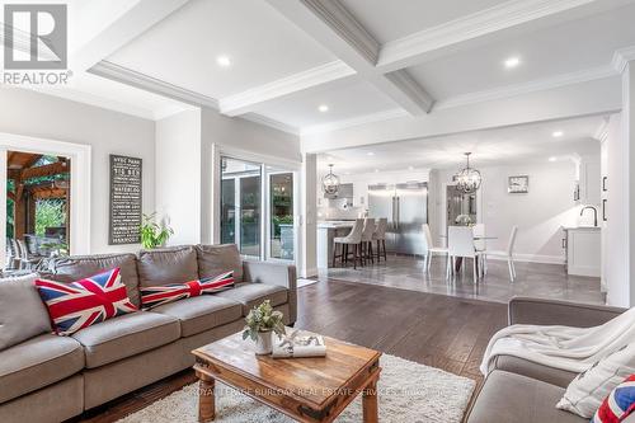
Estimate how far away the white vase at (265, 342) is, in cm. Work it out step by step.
Opposite edges: (264, 331), (264, 355)
Real span ≈ 13.3 cm
Span in pixels = 355 − 331 = 24 px
Focal length ≈ 320 px
Depth = focal length × real span / span in pixels = 320 × 13.3 / 24 = 177.3 cm
